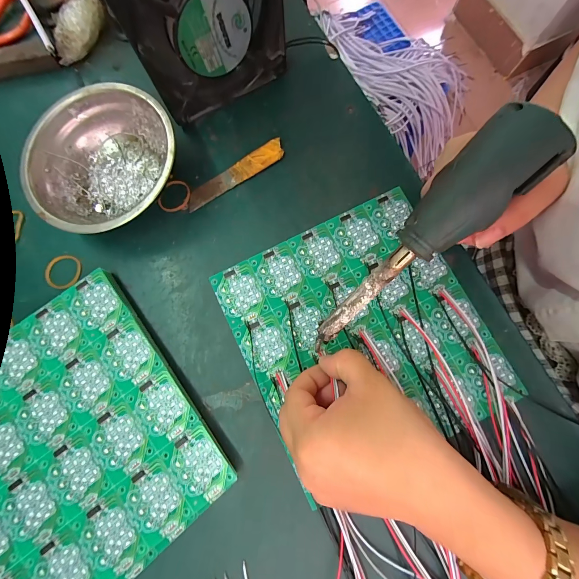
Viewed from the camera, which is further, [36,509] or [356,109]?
[356,109]

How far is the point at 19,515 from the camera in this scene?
7.91 inches

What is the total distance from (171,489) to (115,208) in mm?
237

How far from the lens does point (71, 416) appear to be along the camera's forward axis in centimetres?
21.2

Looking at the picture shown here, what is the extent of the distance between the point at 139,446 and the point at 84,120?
0.28m

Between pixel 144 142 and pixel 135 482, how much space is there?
28.4 centimetres

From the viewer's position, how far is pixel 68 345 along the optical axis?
0.729 ft

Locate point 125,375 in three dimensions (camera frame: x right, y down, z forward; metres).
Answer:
(-0.128, 0.067, 0.217)

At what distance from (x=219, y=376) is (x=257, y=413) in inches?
1.69

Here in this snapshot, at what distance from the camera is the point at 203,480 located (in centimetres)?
20.1

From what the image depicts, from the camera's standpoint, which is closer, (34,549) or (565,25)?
(34,549)

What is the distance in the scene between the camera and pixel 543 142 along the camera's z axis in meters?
0.14

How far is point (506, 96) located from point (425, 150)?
665mm

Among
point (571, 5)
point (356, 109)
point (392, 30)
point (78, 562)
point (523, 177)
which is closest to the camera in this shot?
point (523, 177)

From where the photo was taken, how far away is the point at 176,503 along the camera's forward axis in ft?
0.65

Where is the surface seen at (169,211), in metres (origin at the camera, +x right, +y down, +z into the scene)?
(-0.110, -0.072, 0.254)

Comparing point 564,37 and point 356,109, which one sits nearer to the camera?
point 356,109

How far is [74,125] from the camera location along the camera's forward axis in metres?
0.24

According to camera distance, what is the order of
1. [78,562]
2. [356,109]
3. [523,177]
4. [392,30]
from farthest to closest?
[392,30], [356,109], [78,562], [523,177]

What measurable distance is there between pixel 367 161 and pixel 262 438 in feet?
0.84

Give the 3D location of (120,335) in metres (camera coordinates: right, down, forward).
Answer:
(-0.135, 0.037, 0.223)

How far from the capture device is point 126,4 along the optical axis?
0.17m

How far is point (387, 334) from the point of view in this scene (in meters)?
0.23
